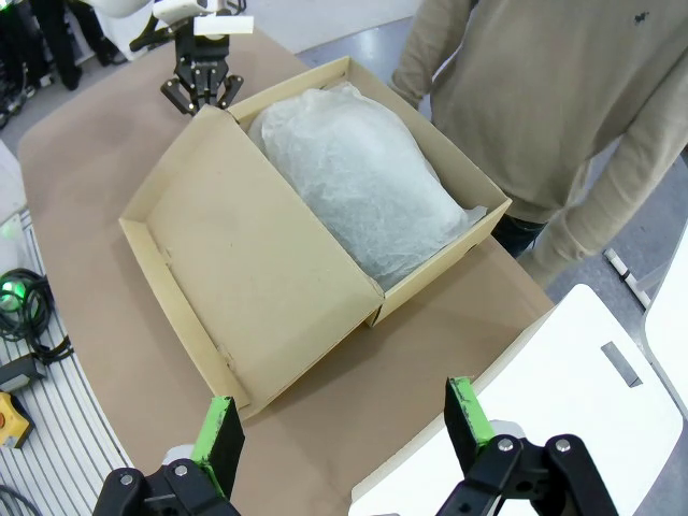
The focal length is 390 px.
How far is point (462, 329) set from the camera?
495 mm

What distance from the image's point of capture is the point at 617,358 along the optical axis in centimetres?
37.7

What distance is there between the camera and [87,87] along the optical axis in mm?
1979

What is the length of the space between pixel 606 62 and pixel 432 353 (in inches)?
17.40

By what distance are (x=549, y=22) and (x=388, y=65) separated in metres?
1.939

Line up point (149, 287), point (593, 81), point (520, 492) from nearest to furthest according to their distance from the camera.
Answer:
point (520, 492) < point (593, 81) < point (149, 287)

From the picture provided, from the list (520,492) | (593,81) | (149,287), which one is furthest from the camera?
(149,287)

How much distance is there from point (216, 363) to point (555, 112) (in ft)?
1.848

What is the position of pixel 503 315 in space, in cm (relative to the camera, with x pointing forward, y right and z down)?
(50.5, 22.0, 6.8)

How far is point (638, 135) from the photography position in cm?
39.0

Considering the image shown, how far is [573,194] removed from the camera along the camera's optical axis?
1.890ft

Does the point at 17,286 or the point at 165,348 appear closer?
the point at 165,348

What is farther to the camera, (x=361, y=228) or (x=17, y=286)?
(x=17, y=286)

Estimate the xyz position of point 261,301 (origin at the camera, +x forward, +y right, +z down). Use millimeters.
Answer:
(438, -95, 40)

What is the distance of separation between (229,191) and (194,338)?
0.612ft

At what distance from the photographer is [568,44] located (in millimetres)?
385

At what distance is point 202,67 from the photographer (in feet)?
1.601

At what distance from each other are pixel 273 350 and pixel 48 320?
0.534 m

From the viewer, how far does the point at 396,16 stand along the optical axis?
2342mm

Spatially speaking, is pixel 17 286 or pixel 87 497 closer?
pixel 87 497

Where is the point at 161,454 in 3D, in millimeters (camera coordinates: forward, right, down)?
(408, -227, 234)

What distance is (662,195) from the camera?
1.693 meters

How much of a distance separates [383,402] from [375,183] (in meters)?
0.269
